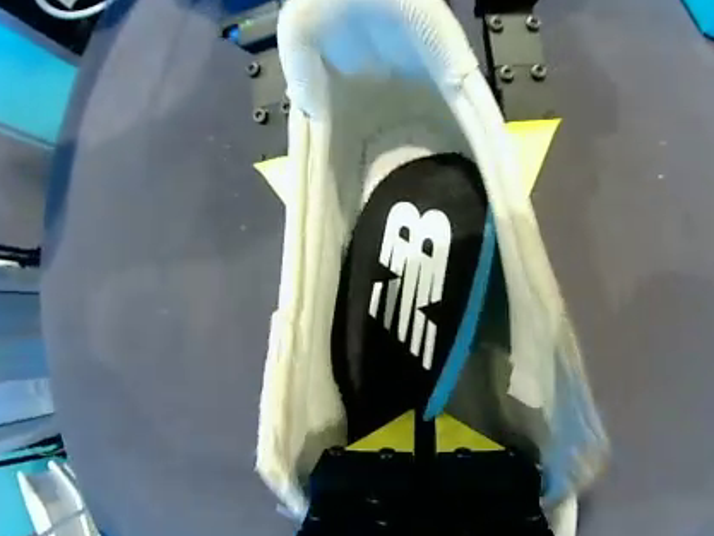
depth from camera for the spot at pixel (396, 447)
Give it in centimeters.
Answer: Roughly 8.9 cm.
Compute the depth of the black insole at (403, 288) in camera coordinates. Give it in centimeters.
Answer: It's about 11.0 cm away.
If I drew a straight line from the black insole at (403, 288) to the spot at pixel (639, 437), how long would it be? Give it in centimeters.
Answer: Estimated: 15.8 cm.
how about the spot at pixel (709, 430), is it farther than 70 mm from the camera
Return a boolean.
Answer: true
